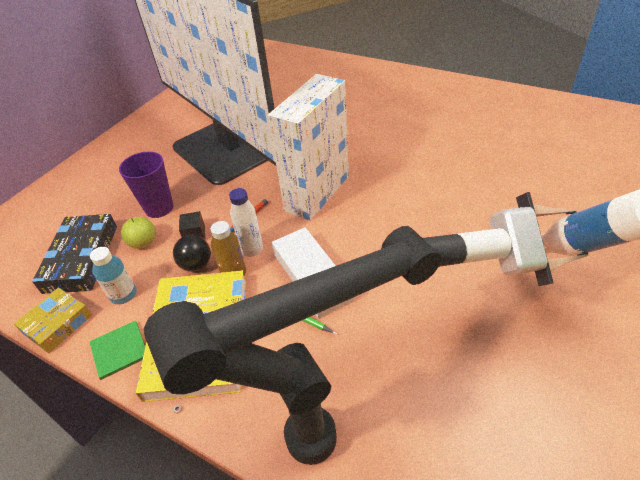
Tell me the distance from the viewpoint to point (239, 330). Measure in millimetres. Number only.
424
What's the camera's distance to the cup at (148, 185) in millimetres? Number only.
934
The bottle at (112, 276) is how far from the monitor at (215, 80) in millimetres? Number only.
434
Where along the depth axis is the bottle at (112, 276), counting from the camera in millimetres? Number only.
805
